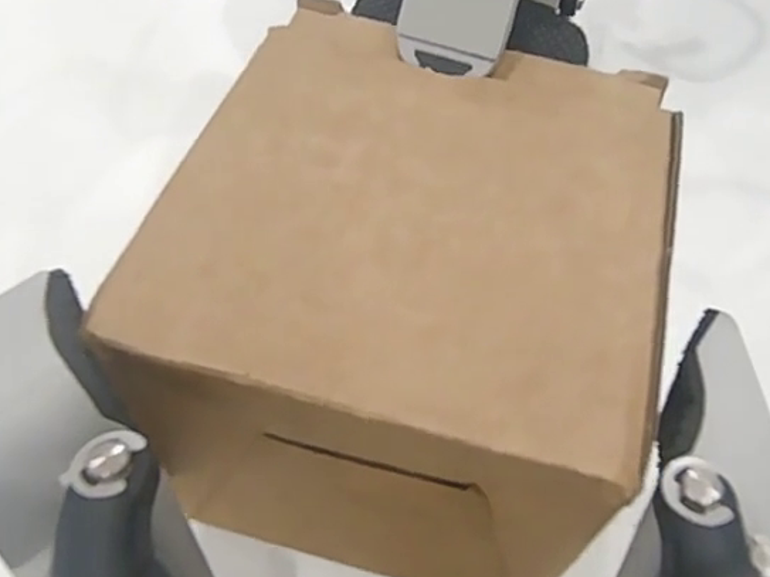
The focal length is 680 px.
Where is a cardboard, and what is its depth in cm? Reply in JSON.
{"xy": [380, 321], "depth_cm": 9.6}
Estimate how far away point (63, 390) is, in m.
0.088
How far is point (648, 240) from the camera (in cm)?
10.7
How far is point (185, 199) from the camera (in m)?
0.107
